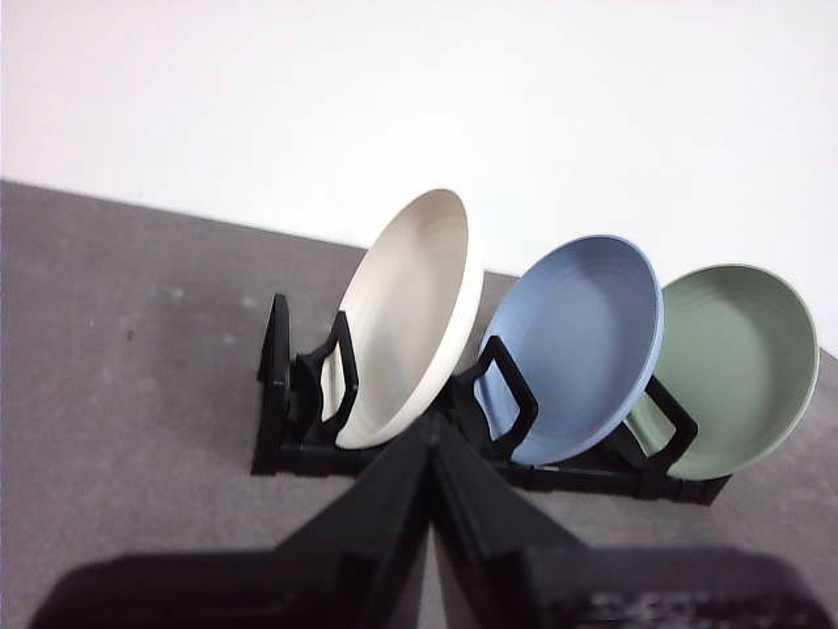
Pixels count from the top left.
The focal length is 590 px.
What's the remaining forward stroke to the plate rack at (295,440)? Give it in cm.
24.0

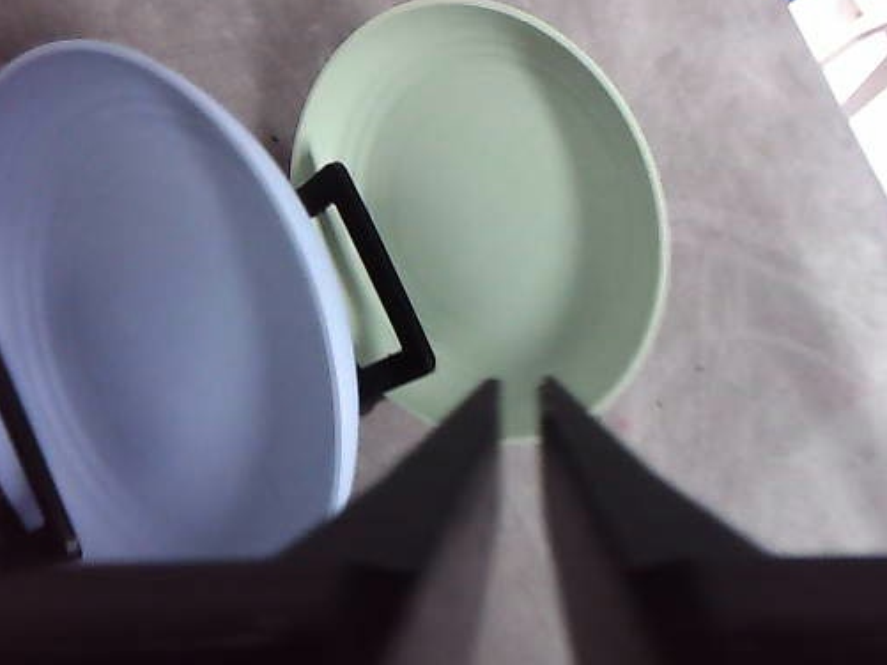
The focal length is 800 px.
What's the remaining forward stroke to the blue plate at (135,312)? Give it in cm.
15.4

